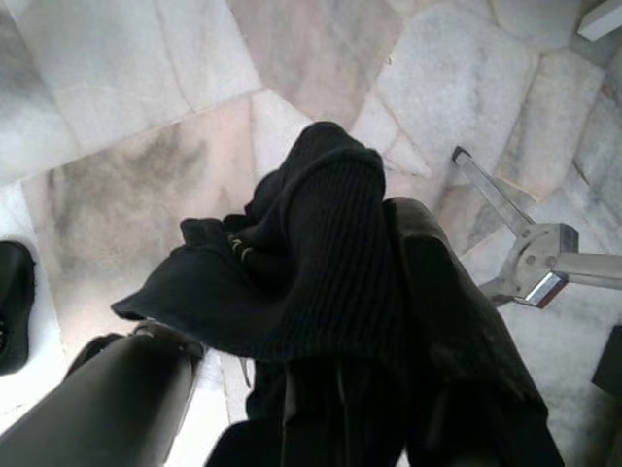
Q1. Give me the depth of the surface at (298, 63).
A1. 64.2 cm

Q2. Distance from the surface at (88, 248) to the surface at (101, 151)?
A2. 15.1 cm

Q3. Which one's further back, the surface at (88, 248) or the surface at (443, 167)?
A3. the surface at (443, 167)

Q4. the camera and the surface at (271, 85) more than 100 cm apart?
A4. no

Q5. How far is the surface at (101, 151) from me, looking through this camera?
A5. 60.2 cm

Q6. Please tell me the depth of the surface at (165, 57) as seen from the camera.
A6. 61.4 cm

Q7. Find the distance between the surface at (599, 243) and the camera.
A7. 75.3 cm

